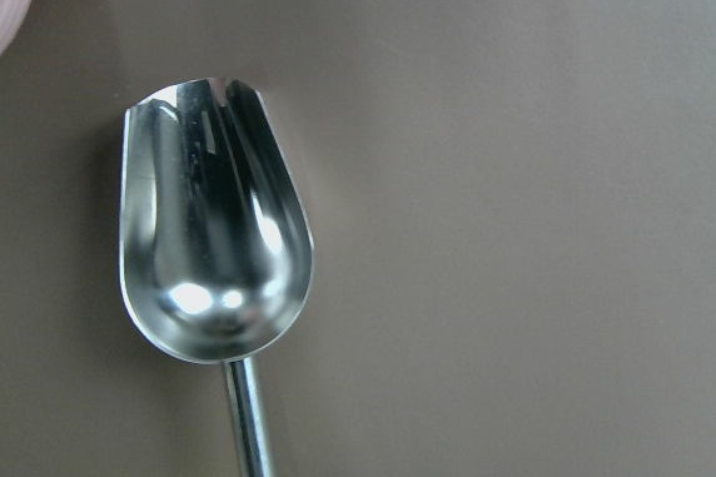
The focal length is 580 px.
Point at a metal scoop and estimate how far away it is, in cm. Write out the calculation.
Pixel: (215, 239)
Edges: (120, 277), (311, 277)
Size in pixels = 311 - 120 = 191 px
Real size ~ 9.5 cm
Depth = focal length * real size / size in pixels = 580 * 9.5 / 191 = 28.8 cm
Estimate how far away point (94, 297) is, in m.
0.33
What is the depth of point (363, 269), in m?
0.34
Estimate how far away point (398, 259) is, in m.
0.34
